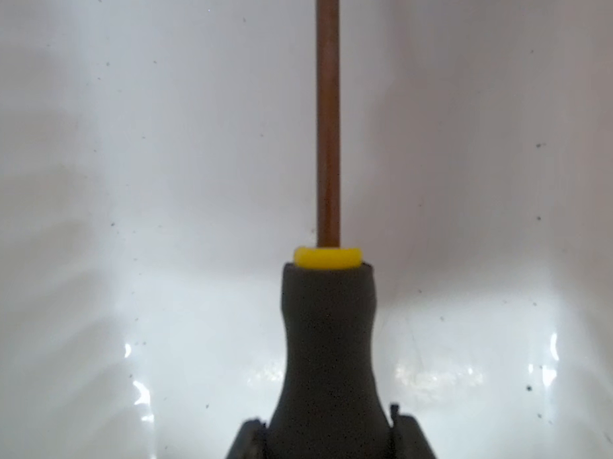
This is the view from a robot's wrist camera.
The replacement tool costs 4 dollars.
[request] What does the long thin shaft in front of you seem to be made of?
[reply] It seems to be made of metal.
[request] Measure how far the screwdriver at pixel x=326, y=338 and point x=438, y=436 are from each other. Reply in plain English.
[reply] 2.8 inches or so.
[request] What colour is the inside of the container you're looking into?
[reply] It is white.
[request] How far away does point x=202, y=127 sit from the point where this was shot? Reply in plain English.
[reply] Depth: 4.8 inches.
[request] Which is farther out, point x=149, y=74 or the screwdriver at pixel x=326, y=338? Reply in plain English.
[reply] Looks like point x=149, y=74.
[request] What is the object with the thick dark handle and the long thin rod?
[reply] It looks like a screwdriver.
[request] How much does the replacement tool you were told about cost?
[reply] 4 dollars
[request] is the camera less than 2.5 inches away from point x=438, y=436
Yes or no?
[reply] No.
